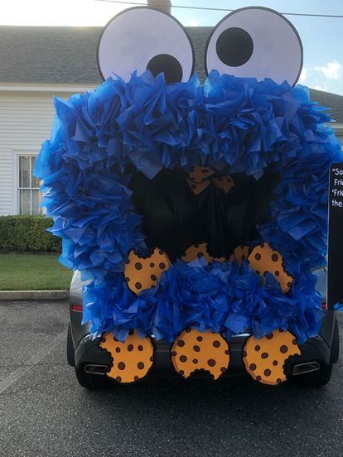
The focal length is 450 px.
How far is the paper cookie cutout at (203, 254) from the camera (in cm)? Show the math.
Opposite edges: (181, 257), (225, 258)
Real size ~ 35.8 cm
Apparent size = sqrt((225 - 181)**2 + (258 - 257)**2) = 44 px
Depth = focal length * real size / apparent size = 450 * 35.8 / 44 = 366.1 cm
